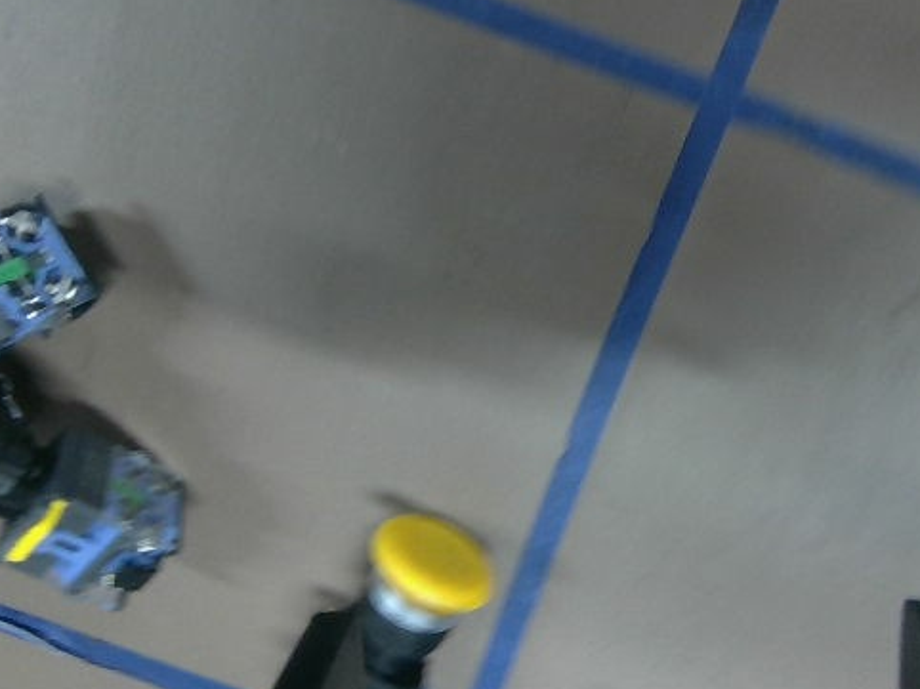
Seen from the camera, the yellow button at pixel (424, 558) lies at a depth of twenty-seven centimetres.
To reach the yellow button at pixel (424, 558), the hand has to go left.
